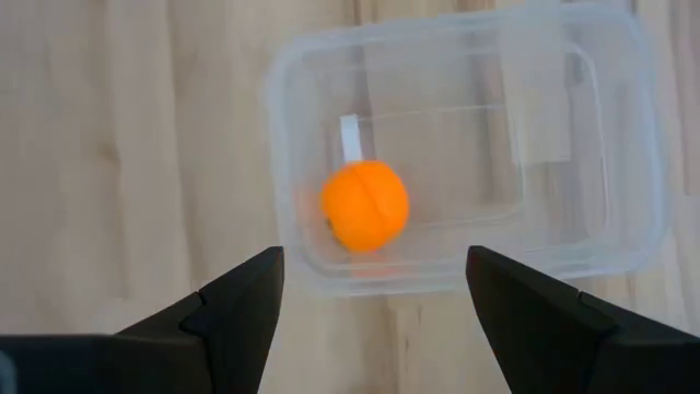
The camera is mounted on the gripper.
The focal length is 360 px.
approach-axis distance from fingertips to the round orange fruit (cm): 8.7
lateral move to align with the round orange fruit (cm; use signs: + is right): -0.3
